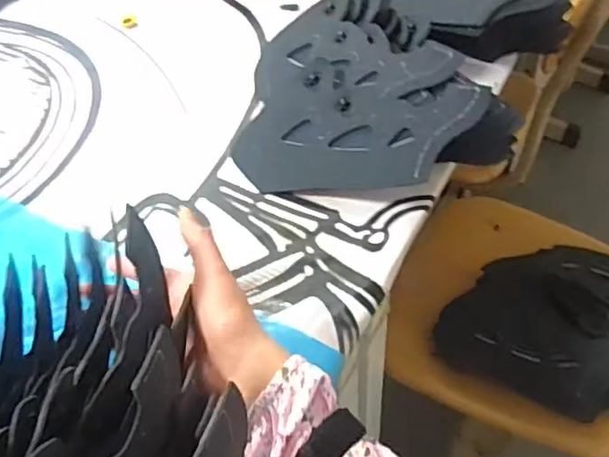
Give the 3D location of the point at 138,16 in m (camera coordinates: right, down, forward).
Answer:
(-0.189, -0.242, 0.689)

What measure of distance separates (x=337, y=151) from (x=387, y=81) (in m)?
0.07

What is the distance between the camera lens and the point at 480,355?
0.73 metres

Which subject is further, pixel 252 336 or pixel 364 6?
pixel 364 6

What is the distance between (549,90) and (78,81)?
0.57 metres

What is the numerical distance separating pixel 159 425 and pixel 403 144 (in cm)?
29.0

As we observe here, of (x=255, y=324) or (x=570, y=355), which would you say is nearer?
(x=255, y=324)

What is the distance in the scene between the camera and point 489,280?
0.78 meters

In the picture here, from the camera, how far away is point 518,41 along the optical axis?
0.60 m

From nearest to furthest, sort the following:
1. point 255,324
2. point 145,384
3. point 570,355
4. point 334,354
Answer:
point 145,384 < point 255,324 < point 334,354 < point 570,355

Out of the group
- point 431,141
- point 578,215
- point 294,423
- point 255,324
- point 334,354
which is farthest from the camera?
point 578,215

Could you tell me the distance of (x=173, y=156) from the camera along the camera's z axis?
0.56m

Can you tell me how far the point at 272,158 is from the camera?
0.53 metres

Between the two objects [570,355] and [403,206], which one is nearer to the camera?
[403,206]

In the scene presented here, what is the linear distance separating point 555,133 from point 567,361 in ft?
2.87

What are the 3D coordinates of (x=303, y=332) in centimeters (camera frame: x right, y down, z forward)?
(-0.1, 7.5, 43.6)

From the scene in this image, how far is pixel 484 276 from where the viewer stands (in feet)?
2.56

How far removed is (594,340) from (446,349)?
0.564 feet

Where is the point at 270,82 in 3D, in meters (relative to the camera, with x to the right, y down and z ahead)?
(-0.033, -0.140, 0.576)

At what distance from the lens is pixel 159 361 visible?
0.30 meters

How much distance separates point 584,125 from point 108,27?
120.1 cm

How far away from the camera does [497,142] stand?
506 mm

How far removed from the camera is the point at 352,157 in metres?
0.51
